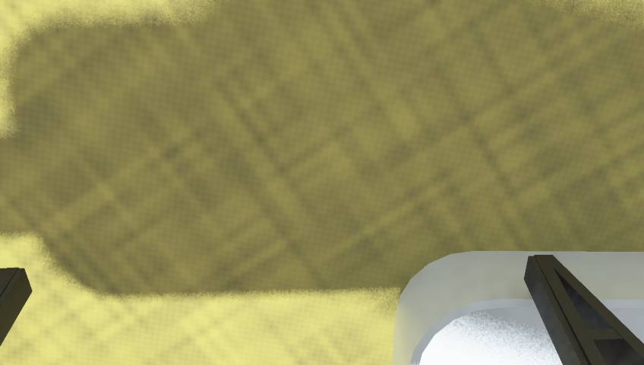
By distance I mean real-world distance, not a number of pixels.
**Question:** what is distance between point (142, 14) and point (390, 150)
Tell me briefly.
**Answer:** Around 6.5 centimetres.

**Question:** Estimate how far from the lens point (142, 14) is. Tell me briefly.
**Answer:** About 13.6 centimetres.

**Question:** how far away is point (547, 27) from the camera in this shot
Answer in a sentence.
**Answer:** The depth is 13.8 centimetres.

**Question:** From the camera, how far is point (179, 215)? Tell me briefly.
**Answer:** 15.3 centimetres or so.

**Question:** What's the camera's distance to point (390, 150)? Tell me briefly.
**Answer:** Roughly 14.8 centimetres from the viewpoint.

